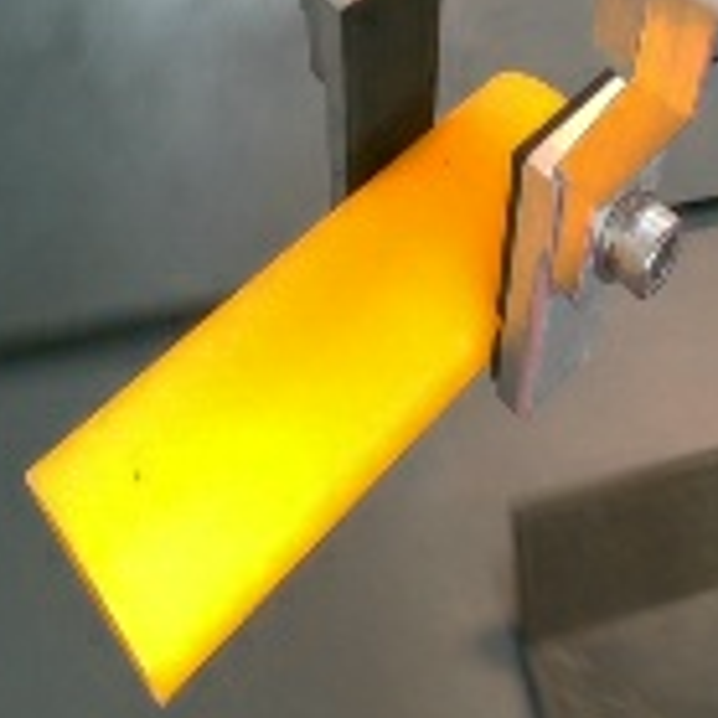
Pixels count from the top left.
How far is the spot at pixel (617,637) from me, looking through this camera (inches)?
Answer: 11
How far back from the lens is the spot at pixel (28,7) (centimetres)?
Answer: 34
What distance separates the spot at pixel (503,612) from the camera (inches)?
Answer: 12
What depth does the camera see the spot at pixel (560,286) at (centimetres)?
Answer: 12
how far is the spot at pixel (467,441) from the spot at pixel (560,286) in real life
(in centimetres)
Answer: 21
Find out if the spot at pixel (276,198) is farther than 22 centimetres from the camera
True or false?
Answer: True
